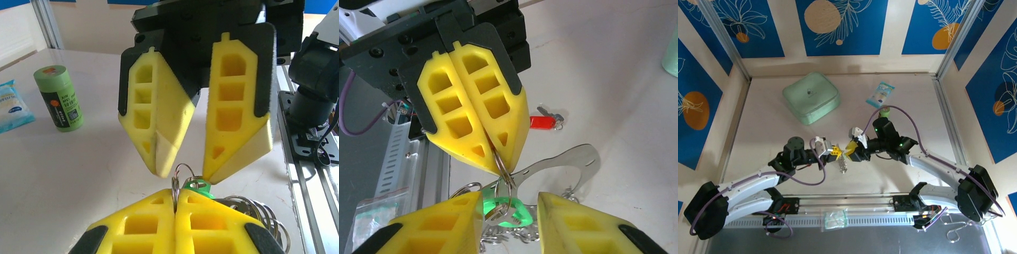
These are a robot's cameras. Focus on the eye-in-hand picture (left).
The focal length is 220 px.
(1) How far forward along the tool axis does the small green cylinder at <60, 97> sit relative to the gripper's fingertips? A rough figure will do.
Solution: I'd say 10 inches.
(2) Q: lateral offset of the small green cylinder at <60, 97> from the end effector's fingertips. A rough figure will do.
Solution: 7 inches to the left, roughly.
